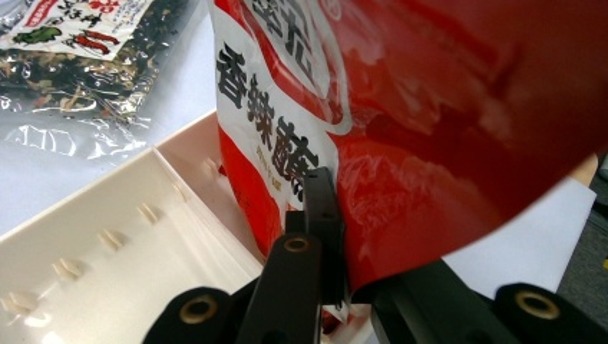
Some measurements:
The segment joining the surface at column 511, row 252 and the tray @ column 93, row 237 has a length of 0.27 m.
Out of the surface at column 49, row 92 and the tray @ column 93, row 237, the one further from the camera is the surface at column 49, row 92.
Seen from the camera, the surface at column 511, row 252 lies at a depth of 0.22 m.
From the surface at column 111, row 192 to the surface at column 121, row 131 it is 0.08 m.
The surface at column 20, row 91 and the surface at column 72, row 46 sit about 0.05 m from each other.
